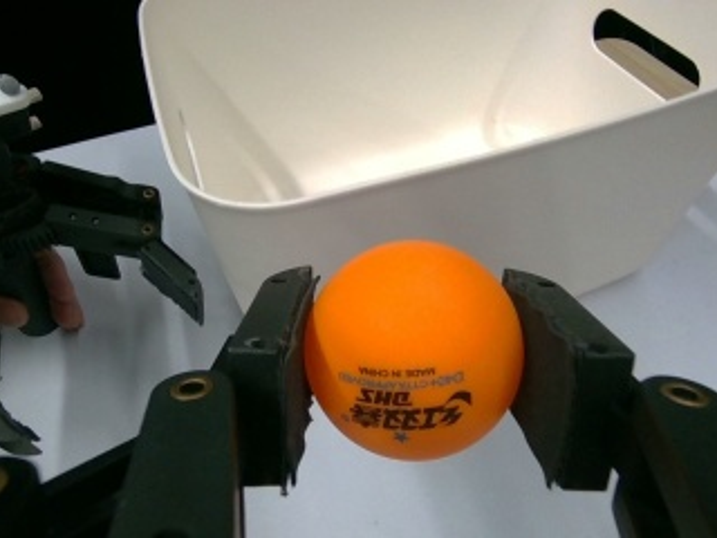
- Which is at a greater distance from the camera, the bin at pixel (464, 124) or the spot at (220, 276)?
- the bin at pixel (464, 124)
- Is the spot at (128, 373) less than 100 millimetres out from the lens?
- no
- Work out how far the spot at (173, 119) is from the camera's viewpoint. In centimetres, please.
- 20.2 centimetres
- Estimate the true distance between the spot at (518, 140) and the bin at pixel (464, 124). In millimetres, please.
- 43 millimetres
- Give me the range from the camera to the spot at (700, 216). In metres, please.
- 0.332 metres
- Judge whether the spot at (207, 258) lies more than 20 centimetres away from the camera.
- yes
